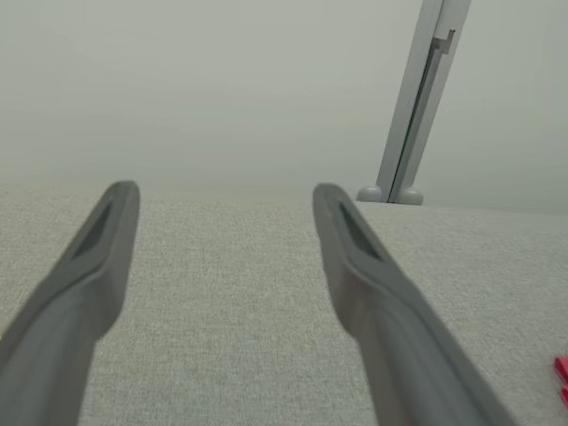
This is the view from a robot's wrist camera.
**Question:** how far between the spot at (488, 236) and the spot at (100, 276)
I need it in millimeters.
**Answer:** About 427 millimeters

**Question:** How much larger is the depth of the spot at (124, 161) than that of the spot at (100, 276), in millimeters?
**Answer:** About 641 millimeters

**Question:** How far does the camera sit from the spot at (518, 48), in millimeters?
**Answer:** About 687 millimeters

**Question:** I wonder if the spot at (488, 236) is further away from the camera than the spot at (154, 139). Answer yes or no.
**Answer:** No

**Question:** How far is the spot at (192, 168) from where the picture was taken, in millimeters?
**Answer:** About 738 millimeters

